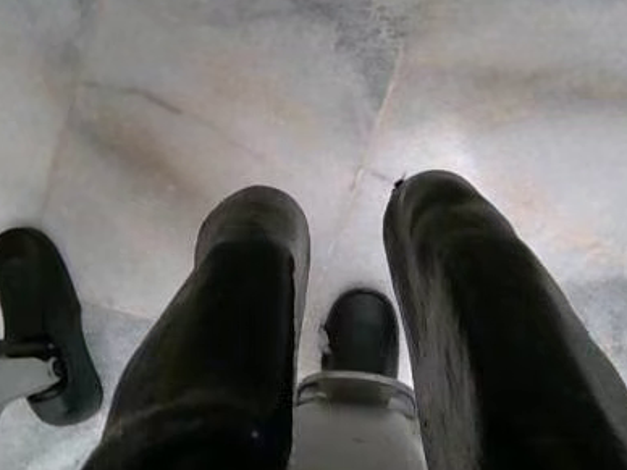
Question: Compute the depth of the tiled floor at 589,70 in camera coordinates. Report lengths in cm.
Answer: 60.1 cm

Question: Say whether point 333,118 is located less than 90 cm from the camera that shot this. Reply YES or NO.
Answer: YES

Question: How far is point 621,134 from where the picture was taken? Report lengths in cm.
Answer: 60.2 cm

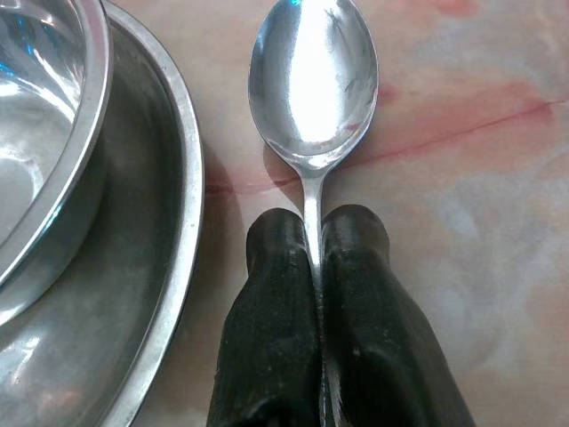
Question: Compute the depth of the steel spoon at 313,80 in camera coordinates. Report lengths in cm.
Answer: 11.2 cm

Question: Say whether point 18,348 is located less than 20 cm from the camera that shot this. Reply YES or NO.
Answer: YES

Question: How far is point 337,278 from where the picture was taken? Report lengths in cm.
Answer: 7.2 cm

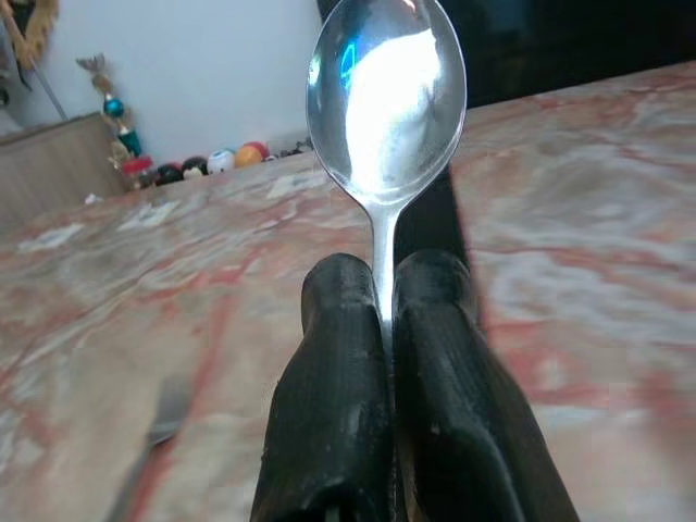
Question: Compute the depth of the spoon bowl at 386,98 in camera coordinates. Report lengths in cm.
Answer: 11.3 cm

Question: Say whether point 449,261 is located less than 6 cm from the camera that shot this. Reply YES or NO.
Answer: NO

Question: How far is point 631,196 from where the picture was taken? Report lengths in cm.
Answer: 39.4 cm

